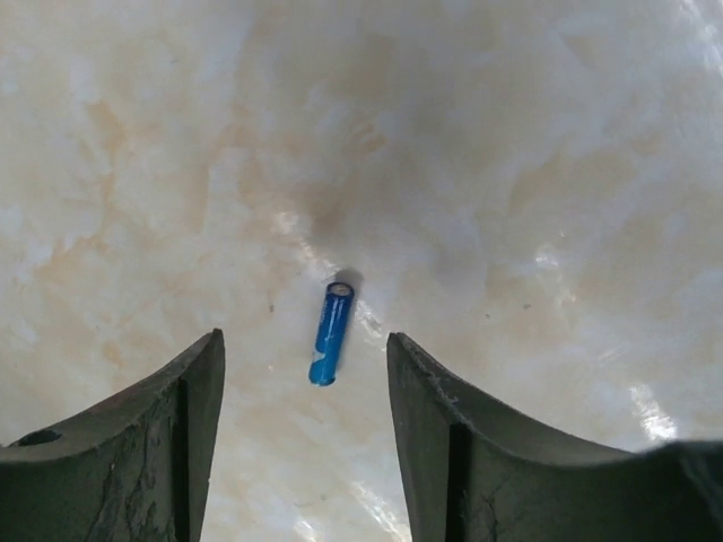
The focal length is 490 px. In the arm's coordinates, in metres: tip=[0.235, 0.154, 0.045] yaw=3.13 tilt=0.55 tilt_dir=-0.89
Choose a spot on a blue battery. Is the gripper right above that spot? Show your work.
Blue battery: pixel (340, 293)
Going straight down, the gripper lands at: (336, 299)
Gap right in the picture ~ 0.001 m
Gap up in the picture ~ 0.002 m
Picture right, in the arm's axes = (cos(yaw), sin(yaw)) = (cos(3.13), sin(3.13)) = (-1.000, 0.012)
Picture up, in the arm's axes = (-sin(yaw), cos(yaw)) = (-0.012, -1.000)
Move = gap right * picture right + gap up * picture up = 0.001 * (-1.000, 0.012) + 0.002 * (-0.012, -1.000) = (-0.001, -0.002) m
Goal = tip + move = (0.235, 0.154) + (-0.001, -0.002) = (0.234, 0.152) m
Distance to move = sqrt((-0.001)**2 + (-0.002)**2) = 0.002 m
Lined up (within 0.02 m)? 0.002 < 0.02, so yes
